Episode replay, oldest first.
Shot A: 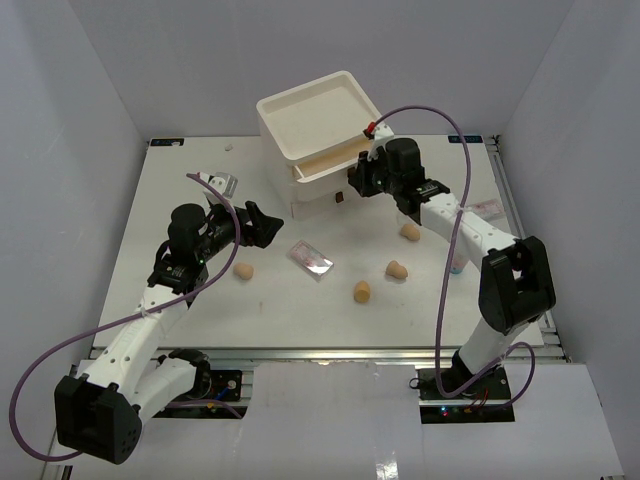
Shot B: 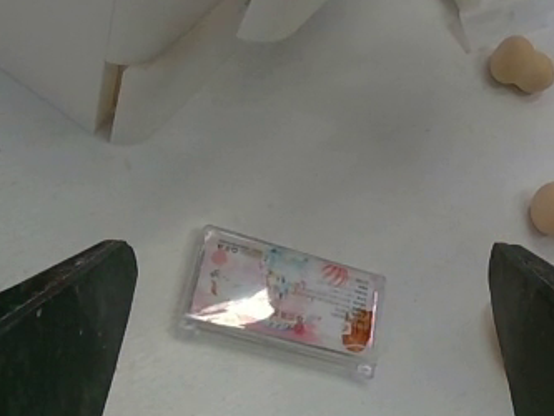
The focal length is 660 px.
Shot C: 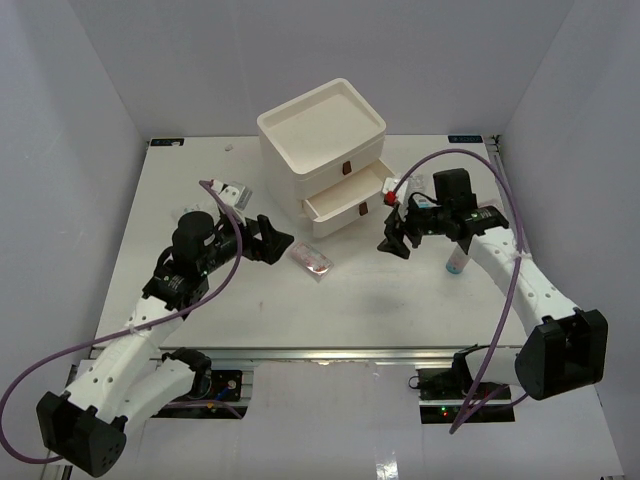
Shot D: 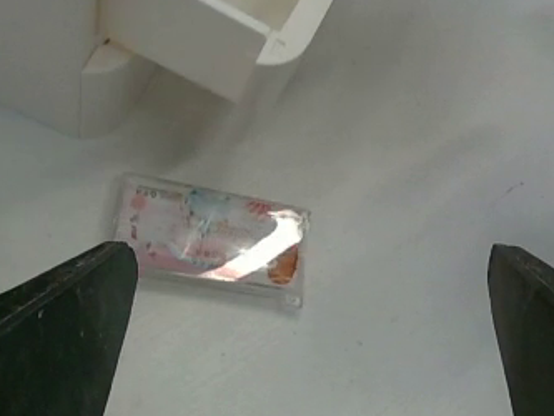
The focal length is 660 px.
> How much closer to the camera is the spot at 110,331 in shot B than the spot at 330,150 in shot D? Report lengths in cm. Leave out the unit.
30.4
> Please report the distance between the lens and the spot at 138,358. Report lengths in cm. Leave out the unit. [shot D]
36.6
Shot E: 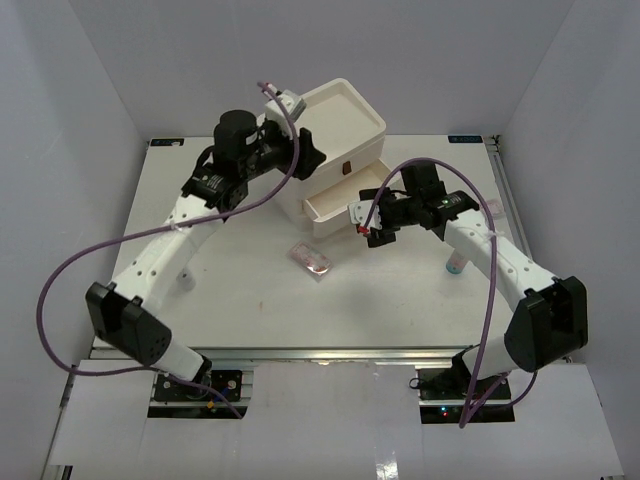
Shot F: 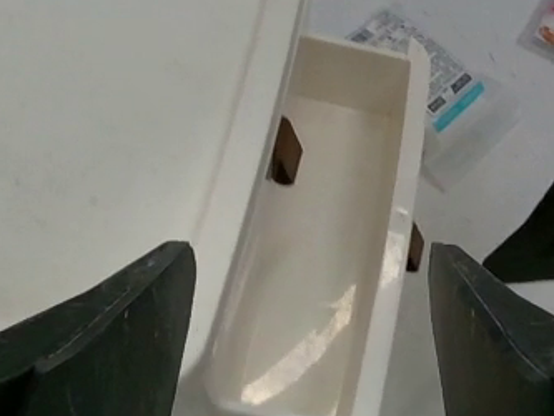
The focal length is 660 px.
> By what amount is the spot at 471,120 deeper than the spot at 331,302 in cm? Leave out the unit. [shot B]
10.9
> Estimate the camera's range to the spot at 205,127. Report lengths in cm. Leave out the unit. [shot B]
42.1
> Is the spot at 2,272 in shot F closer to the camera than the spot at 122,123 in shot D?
Yes
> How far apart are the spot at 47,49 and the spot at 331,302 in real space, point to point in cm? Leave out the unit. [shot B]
20.7
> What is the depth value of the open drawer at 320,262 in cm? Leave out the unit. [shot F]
42.7
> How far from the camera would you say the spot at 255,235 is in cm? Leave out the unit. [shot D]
39.5
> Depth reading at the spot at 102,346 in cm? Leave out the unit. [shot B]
13.7
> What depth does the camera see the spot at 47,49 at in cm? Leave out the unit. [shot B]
34.1
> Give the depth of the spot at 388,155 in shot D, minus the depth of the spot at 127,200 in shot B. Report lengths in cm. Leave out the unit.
7.1
